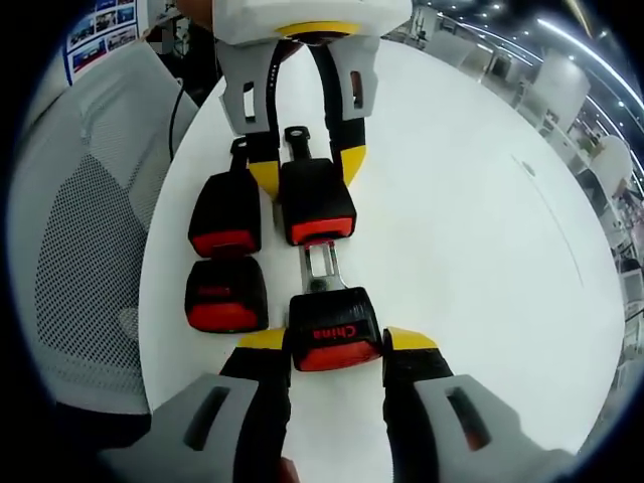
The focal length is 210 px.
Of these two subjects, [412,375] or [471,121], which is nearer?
[412,375]

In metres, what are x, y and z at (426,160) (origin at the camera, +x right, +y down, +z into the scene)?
(0.123, -0.102, 0.235)

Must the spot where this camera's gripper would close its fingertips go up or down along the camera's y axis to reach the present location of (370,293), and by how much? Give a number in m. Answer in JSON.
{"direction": "up", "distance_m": 0.025}

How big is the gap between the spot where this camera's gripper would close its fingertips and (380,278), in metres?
0.057

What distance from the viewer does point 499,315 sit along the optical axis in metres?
0.142

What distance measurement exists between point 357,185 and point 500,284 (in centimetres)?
17.8

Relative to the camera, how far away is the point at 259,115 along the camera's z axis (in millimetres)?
109

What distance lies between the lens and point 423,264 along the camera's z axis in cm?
16.3

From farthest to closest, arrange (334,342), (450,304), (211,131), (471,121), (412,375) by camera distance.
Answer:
(471,121) > (211,131) > (450,304) > (334,342) > (412,375)

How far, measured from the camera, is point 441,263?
0.165 metres

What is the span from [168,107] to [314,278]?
1.181ft

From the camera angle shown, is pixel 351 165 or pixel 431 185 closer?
pixel 351 165

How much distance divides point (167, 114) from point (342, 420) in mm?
433

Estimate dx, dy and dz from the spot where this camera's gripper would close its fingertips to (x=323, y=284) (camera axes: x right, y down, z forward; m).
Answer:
(-0.007, -0.033, 0.015)

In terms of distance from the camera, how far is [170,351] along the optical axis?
10.7 cm

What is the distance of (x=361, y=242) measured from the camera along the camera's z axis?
0.168 metres

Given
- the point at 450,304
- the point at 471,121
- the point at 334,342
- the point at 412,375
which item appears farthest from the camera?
the point at 471,121

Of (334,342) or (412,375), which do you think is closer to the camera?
(412,375)

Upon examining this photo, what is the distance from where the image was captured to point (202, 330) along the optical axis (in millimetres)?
112

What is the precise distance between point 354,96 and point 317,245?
0.110 m

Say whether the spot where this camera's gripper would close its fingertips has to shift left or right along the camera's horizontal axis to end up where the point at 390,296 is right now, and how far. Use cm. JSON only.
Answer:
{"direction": "right", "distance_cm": 4.1}

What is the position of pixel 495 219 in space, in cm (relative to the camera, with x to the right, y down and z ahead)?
(20.5, -2.7, 20.2)

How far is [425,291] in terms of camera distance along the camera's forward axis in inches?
5.93

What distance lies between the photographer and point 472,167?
0.246 metres

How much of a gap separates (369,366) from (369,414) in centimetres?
3.5

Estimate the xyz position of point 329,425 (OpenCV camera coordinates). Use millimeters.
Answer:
(1, 116, 97)

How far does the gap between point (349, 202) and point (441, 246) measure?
3.73 inches
